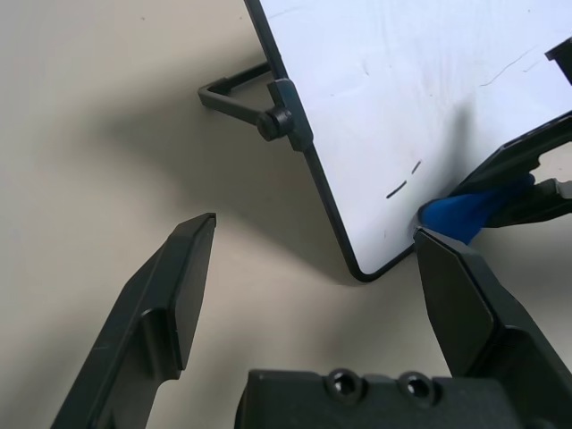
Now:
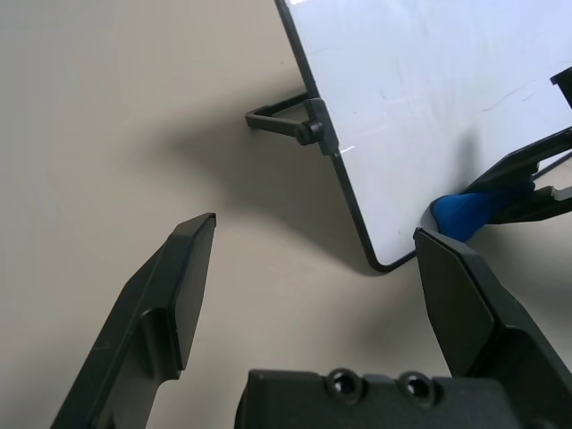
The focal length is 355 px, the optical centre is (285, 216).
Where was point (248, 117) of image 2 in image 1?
[201, 94]
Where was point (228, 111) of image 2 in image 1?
[176, 85]
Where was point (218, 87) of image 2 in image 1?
[163, 54]
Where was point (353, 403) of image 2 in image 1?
on the gripper
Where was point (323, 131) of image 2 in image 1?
[293, 123]
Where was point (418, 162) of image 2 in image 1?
[406, 151]
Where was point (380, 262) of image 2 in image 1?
[362, 270]
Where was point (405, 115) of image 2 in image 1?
[391, 95]
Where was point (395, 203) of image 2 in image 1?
[379, 201]
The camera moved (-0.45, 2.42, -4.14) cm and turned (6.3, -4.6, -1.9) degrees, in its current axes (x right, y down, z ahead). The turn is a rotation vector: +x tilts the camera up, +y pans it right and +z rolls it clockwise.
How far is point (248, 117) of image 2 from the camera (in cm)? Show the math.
In image 1: (201, 94)
Lens distortion: small
With the camera's turn undone = (201, 94) rotated by (-6.3, 4.6, 1.9) degrees = (236, 136)
Shift in y = 136 - 117 = 19 px
Pixels from centre = 136 - 216 = -80 px
Depth = (focal length * move down - pixels from centre * move ahead) / shift = (355 * 2.42 - (-80) * (-4.14)) / 19 = (859.1 - 331.2) / 19 = 527.9 / 19 = 27.8 cm
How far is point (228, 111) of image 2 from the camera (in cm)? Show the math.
In image 1: (176, 85)
Lens distortion: small
With the camera's turn undone = (176, 85) rotated by (-6.3, 4.6, 1.9) degrees = (213, 127)
Shift in y = 127 - 111 = 16 px
Pixels from centre = 127 - 216 = -89 px
Depth = (focal length * move down - pixels from centre * move ahead) / shift = (355 * 2.42 - (-89) * (-4.14)) / 16 = (859.1 - 368.46) / 16 = 490.64 / 16 = 30.7 cm
